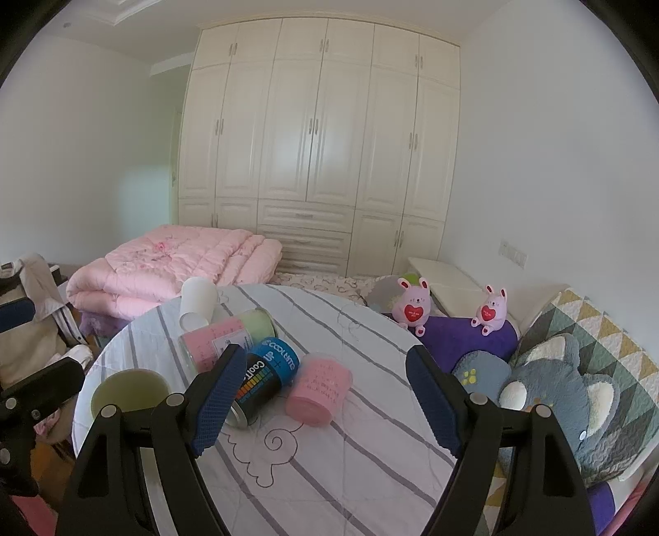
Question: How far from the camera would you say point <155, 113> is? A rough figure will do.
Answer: 2130 mm.

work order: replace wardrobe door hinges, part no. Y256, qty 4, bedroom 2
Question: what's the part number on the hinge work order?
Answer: the part number is Y256.

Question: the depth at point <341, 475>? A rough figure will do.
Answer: 200 mm.

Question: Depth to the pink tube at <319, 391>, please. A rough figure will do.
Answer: 248 mm.

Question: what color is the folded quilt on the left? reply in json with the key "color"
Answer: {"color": "pink"}

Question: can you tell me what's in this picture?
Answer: a bedroom seen past black gripper arms, with several containers on a round striped surface, bedding and plush toys around it, and a tall cabinet at the back.

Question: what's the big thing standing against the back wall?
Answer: it's a tall white wardrobe with lots of doors and some drawers.

